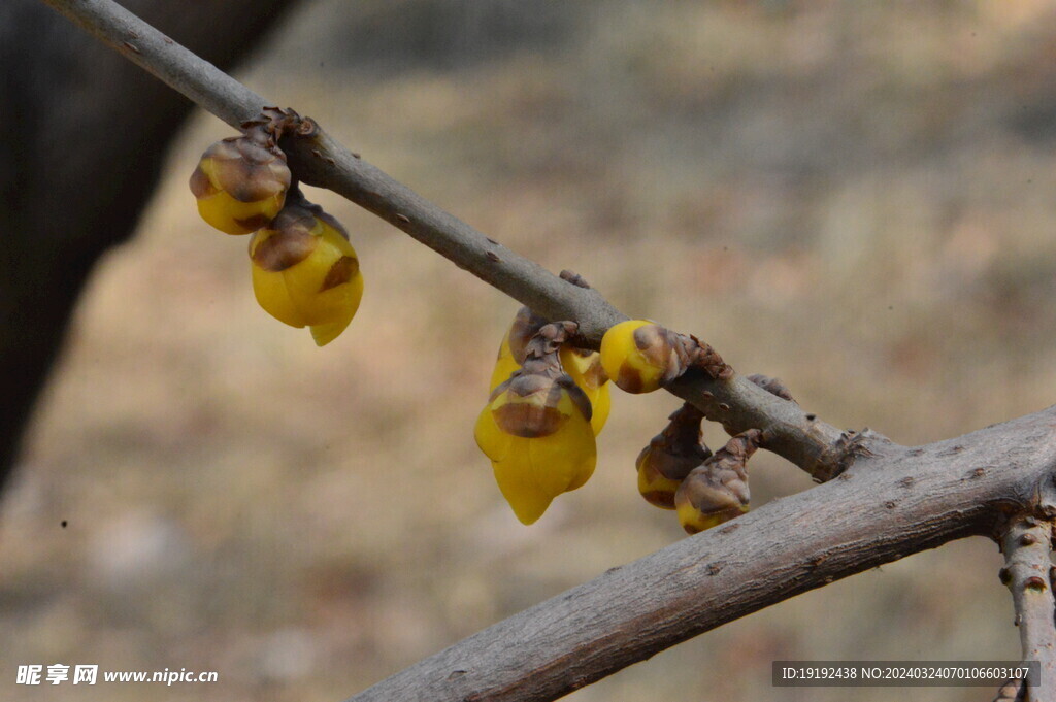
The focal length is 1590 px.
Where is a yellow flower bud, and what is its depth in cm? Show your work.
Location: (537, 432)
Edges: (531, 523), (546, 326)
Span in the image = √((546 − 531)² + (523 − 326)²) = 198 px
Real span ≈ 1.7 cm
Distance from the camera = focal length × real span / span in the image = 1590 × 1.7 / 198 = 13.7 cm
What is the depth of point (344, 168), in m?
0.135
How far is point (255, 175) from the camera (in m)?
0.131
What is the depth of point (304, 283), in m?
0.140
